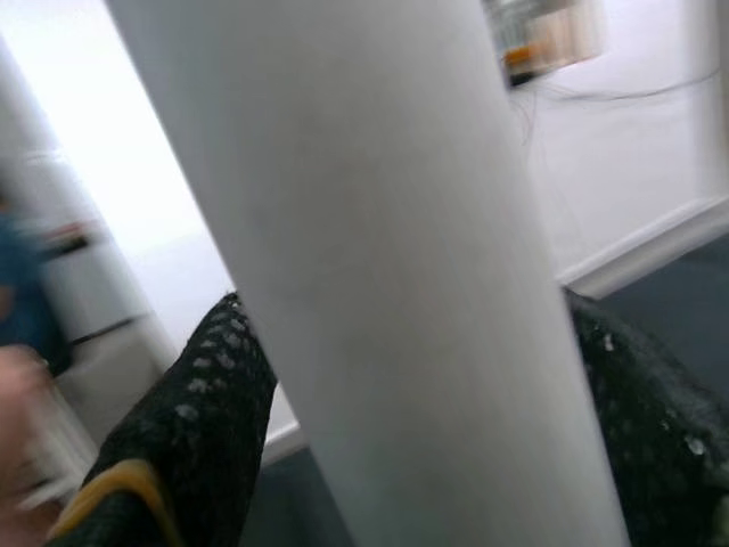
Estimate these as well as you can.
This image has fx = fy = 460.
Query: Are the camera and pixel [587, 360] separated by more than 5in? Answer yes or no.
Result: no
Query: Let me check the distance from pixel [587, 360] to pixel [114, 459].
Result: 2.5in
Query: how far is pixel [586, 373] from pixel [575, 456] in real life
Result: 0.5in
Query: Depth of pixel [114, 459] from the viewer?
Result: 2.1in
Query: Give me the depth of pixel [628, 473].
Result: 2.4in
